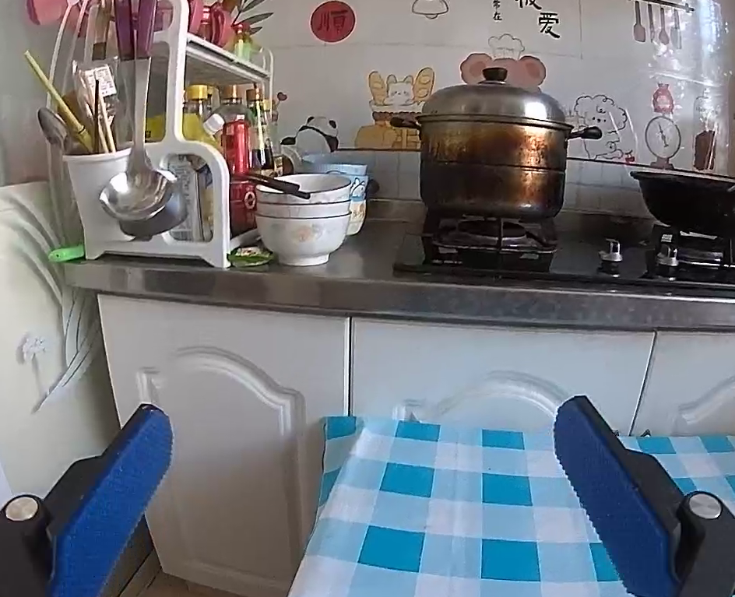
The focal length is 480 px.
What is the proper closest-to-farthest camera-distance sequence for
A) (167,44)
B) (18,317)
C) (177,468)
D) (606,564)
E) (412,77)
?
(606,564), (167,44), (18,317), (177,468), (412,77)

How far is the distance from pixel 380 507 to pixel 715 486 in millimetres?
428

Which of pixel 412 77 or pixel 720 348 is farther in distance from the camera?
pixel 412 77

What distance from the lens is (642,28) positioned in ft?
2.835

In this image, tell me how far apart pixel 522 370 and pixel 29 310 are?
0.731m

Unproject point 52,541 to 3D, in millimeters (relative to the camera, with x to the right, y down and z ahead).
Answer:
(-55, 44, 63)

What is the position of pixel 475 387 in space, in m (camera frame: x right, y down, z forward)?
(0.142, 0.118, 0.611)

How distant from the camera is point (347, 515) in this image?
0.453 m

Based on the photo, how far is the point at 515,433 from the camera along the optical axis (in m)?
0.606

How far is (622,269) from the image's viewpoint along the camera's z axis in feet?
1.992

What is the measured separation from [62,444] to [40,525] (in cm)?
80.7

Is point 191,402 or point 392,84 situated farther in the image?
point 392,84

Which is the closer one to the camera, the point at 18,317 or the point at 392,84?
the point at 18,317

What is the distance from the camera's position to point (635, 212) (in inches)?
39.23

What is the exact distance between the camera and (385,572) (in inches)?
14.98

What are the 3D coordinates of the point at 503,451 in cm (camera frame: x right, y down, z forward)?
(17.2, 19.5, 56.7)

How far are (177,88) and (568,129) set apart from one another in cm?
59.3

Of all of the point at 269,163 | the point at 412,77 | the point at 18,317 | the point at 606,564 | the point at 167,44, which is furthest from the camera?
the point at 412,77

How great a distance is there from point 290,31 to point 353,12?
157 millimetres

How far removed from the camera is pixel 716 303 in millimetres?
503

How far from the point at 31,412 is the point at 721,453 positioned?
1044 mm

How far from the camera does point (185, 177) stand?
587mm

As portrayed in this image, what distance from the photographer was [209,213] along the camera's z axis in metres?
0.605
